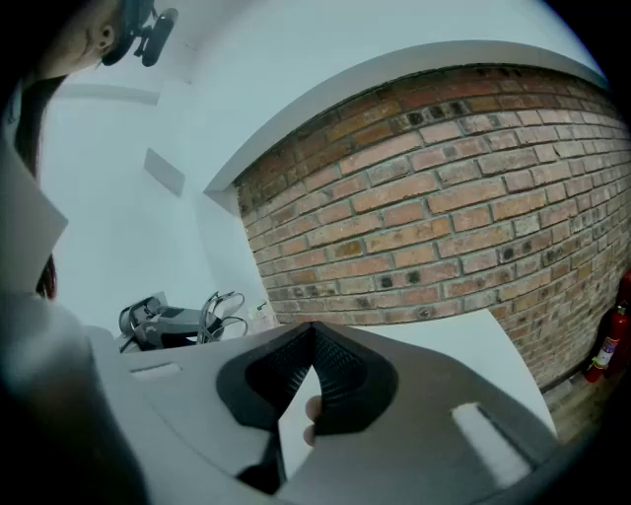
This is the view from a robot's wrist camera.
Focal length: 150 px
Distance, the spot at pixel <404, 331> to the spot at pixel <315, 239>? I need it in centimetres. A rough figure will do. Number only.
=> 39
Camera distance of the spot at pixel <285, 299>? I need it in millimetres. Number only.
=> 608
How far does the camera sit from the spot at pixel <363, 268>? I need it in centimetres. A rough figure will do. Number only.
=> 43
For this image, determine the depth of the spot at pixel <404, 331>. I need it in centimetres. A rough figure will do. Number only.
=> 36
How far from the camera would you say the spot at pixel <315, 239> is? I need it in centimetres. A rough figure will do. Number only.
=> 48
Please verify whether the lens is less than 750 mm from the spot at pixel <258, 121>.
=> Yes.
